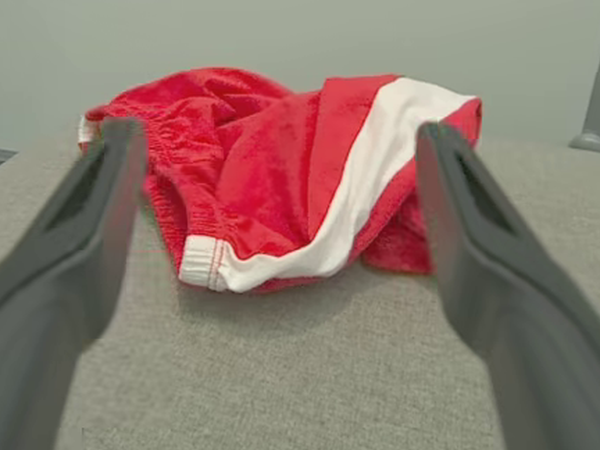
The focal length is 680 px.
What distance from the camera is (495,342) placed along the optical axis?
0.084 metres

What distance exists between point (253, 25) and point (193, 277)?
0.591m

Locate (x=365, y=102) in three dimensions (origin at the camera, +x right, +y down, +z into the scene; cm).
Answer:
(3.4, -6.4, 35.0)

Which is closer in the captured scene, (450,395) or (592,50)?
(450,395)

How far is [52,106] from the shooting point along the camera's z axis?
3.155 ft

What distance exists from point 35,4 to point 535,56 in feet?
2.144

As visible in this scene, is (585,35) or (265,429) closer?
(265,429)

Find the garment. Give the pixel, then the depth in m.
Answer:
[288,185], 0.349 m

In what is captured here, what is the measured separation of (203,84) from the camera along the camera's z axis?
45.7 cm

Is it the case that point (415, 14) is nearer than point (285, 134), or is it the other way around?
point (285, 134)

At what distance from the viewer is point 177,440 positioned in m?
0.278

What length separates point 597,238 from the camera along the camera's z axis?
1.300ft

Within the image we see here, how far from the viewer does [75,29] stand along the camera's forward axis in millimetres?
886

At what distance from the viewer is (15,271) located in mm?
77

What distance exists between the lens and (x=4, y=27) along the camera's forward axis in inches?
35.67

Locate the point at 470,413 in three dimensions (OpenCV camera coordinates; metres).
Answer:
(0.068, 0.074, 0.294)

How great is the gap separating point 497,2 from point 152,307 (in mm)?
598

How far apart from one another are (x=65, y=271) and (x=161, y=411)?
8.84 inches
